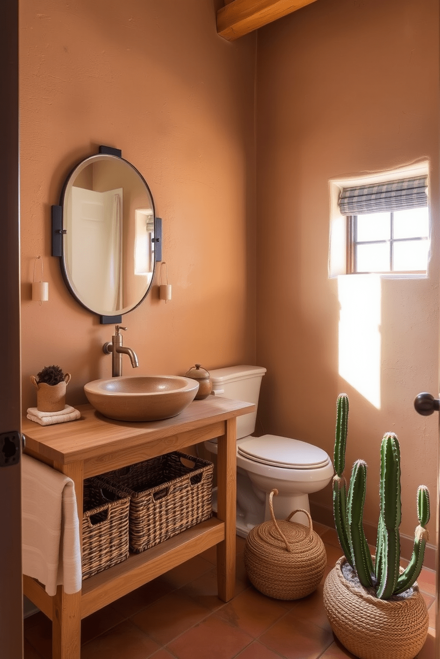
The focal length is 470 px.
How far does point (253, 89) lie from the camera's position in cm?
286

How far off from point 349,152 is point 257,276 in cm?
89

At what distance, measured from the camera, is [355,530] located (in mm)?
1638

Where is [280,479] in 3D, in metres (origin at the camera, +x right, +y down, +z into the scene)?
(0.28, 0.69, 2.15)

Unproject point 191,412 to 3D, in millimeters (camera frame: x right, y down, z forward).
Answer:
(-113, 335, 1883)

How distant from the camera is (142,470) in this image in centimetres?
217

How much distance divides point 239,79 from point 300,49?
37cm

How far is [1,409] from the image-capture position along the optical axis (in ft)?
2.32

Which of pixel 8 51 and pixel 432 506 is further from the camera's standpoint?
pixel 432 506

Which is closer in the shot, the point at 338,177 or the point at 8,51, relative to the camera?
the point at 8,51

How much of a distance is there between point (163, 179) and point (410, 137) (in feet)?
3.95

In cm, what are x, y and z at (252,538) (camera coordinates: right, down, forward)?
(14, 93, 207)

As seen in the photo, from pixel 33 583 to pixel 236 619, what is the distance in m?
0.81

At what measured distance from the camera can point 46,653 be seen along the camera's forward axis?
1.64 meters

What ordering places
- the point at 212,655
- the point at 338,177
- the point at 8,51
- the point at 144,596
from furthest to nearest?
the point at 338,177 → the point at 144,596 → the point at 212,655 → the point at 8,51

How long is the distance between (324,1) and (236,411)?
2255 mm

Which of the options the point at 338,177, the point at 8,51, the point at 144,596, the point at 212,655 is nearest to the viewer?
the point at 8,51

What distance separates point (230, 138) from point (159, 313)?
1.15m

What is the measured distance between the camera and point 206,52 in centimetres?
254

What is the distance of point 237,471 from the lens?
2557 mm

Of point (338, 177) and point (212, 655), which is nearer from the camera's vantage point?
point (212, 655)

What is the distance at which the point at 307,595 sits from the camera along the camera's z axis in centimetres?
201

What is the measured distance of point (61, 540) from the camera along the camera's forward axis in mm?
1401
